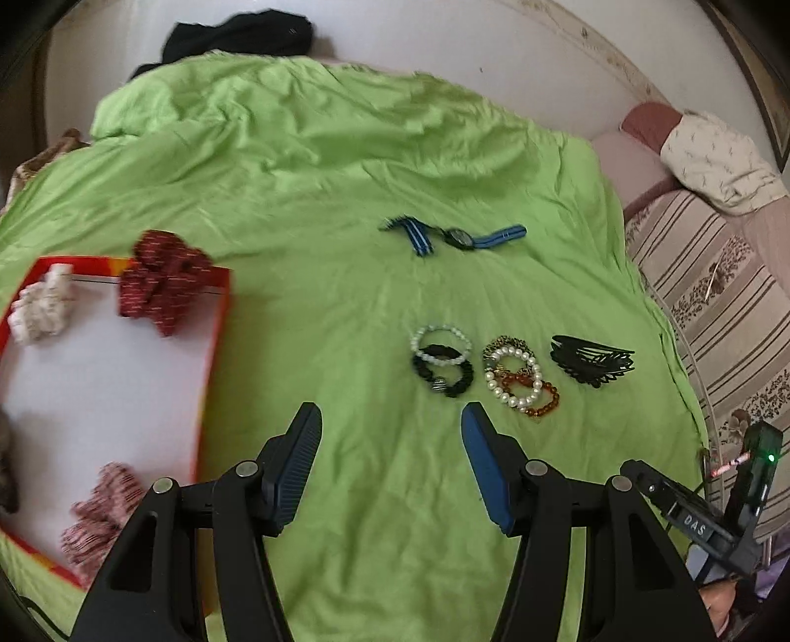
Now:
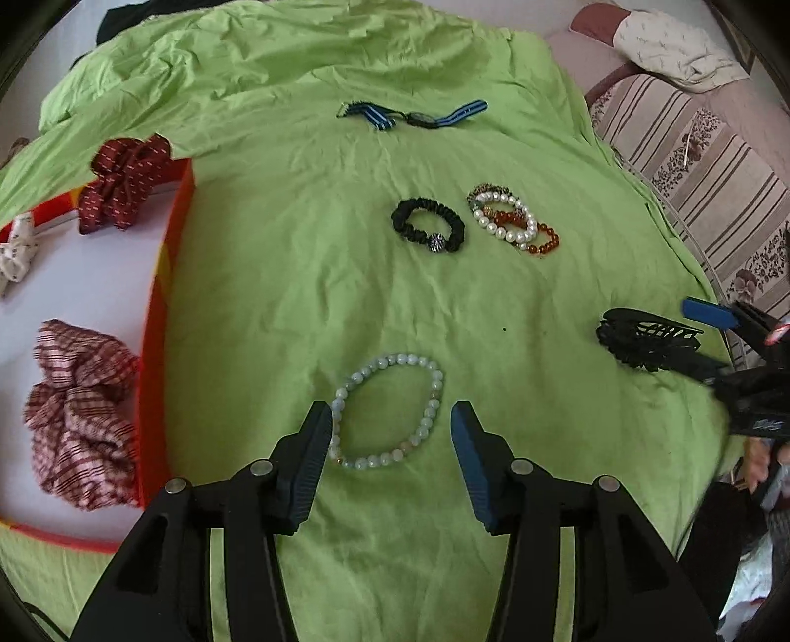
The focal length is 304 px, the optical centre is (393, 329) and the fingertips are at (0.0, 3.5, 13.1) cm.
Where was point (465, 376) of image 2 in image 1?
[439, 534]
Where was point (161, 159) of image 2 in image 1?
[202, 276]
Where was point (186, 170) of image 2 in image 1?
[226, 282]
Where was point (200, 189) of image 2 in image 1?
[239, 304]
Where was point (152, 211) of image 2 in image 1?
[191, 314]
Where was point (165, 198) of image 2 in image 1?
[204, 301]
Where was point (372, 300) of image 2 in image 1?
[375, 468]
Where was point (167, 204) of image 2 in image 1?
[205, 313]
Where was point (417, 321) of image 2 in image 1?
[410, 488]
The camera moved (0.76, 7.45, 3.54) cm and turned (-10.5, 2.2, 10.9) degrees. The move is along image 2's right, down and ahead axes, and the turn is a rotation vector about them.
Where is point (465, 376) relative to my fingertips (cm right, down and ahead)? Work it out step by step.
Same point in image 1: (439, 534)
Lens distortion: too large to triangulate
Depth by eye ~ 15.8 cm
Right of the camera ~ 3.9 cm
Down from the camera ~ 2.5 cm
From the fingertips = (right, down, depth) - fingertips = (3.9, 2.5, 15.8) - (0.0, 3.5, 13.1) = (3.9, -1.0, 2.7) cm
Between the fingers? no
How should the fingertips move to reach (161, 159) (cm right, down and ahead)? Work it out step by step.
Same point in image 1: (202, 276)
Lens distortion: too large to triangulate
Depth by eye ~ 14.1 cm
Right of the camera ~ -16.4 cm
Down from the camera ~ -12.1 cm
From the fingertips = (right, down, depth) - fingertips = (-16.4, -12.1, 14.1) - (0.0, 3.5, 13.1) = (-16.4, -15.6, 1.0) cm
Between the fingers? no
